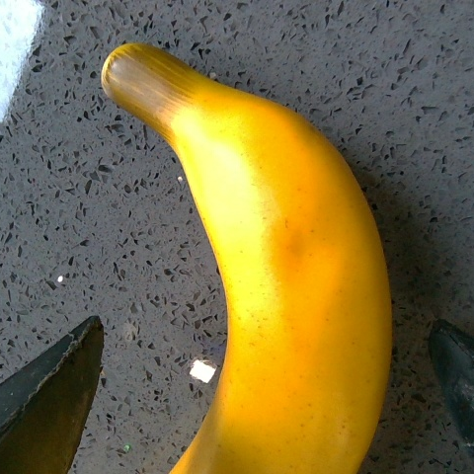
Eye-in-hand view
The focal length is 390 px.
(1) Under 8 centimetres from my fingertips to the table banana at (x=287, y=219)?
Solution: yes
